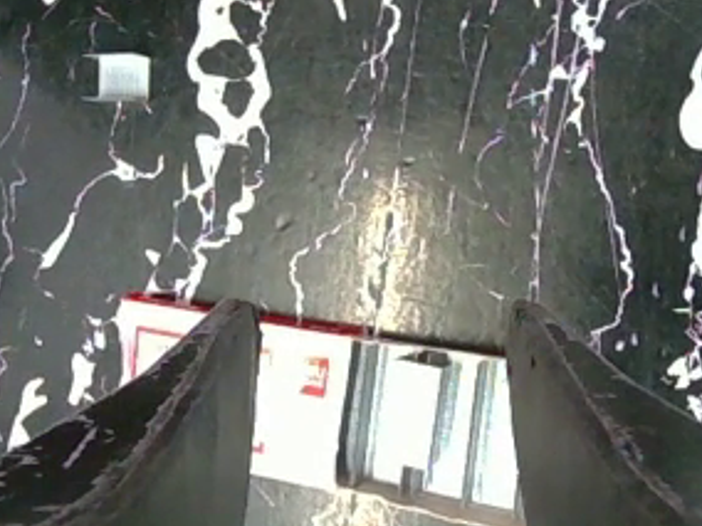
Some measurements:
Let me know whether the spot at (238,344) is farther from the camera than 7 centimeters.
yes

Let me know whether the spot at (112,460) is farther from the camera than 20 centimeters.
no

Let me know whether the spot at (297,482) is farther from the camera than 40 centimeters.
no

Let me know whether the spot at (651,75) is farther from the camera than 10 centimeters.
yes

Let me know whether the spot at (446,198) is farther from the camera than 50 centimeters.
no

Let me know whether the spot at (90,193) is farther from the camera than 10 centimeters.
yes

